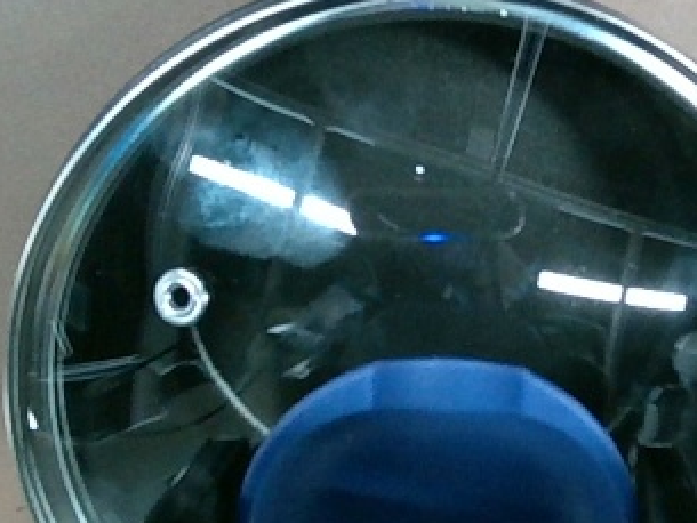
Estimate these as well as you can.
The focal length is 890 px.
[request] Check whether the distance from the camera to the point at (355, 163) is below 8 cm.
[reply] nope
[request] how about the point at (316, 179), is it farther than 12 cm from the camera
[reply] yep
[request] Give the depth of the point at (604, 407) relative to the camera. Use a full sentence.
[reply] The z-distance from the camera to the point at (604, 407) is 19.6 cm.
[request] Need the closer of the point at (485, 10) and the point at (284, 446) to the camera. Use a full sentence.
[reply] Of the point at (485, 10) and the point at (284, 446), the shallower in depth is the point at (284, 446).
